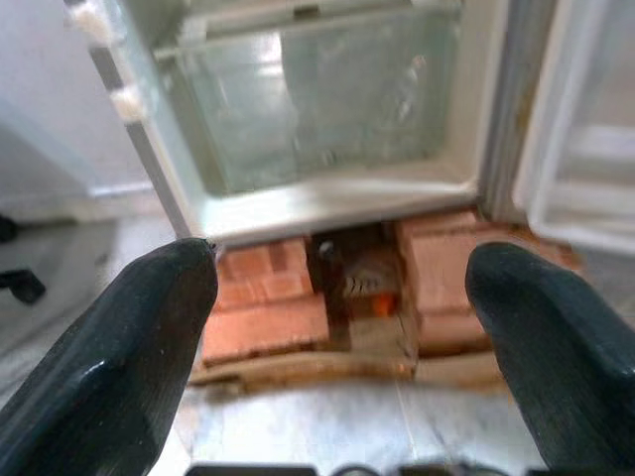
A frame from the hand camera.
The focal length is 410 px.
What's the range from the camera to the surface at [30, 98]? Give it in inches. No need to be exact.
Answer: 33 in
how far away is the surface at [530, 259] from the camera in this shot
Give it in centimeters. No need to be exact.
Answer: 8 cm
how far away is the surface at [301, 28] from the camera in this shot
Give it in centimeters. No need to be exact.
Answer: 48 cm
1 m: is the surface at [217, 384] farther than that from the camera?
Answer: no
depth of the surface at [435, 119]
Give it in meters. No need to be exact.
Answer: 0.59 m
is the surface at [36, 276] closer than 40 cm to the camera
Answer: no
